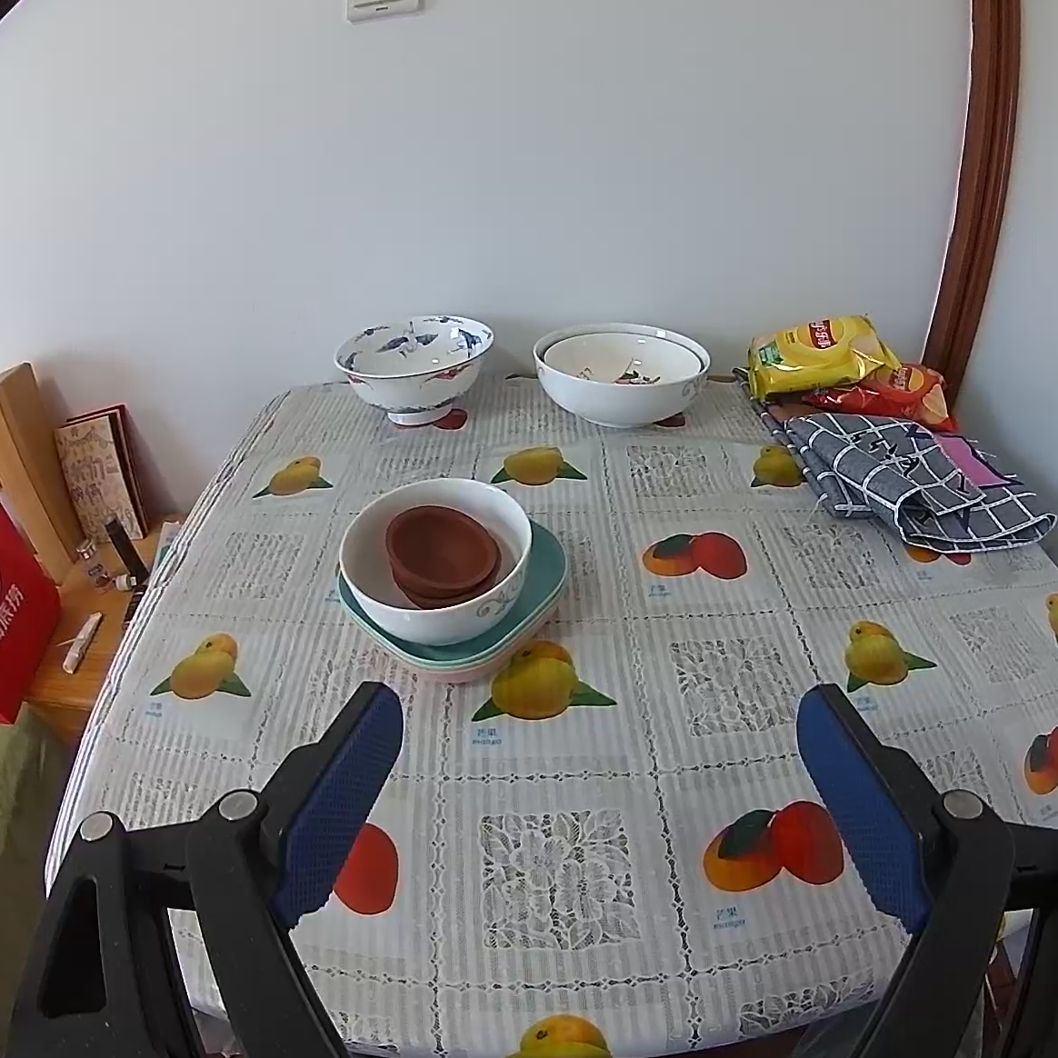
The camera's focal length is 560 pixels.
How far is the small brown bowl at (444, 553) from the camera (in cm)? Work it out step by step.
Actual size: about 7.2 cm
Opposite edges: (387, 554), (500, 554)
Size in pixels = 500 - 387 = 113 px
Depth = focal length * actual size / size in pixels = 560 * 7.2 / 113 = 35.7 cm
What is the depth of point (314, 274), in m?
0.587
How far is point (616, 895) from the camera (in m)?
0.245
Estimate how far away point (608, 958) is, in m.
0.218
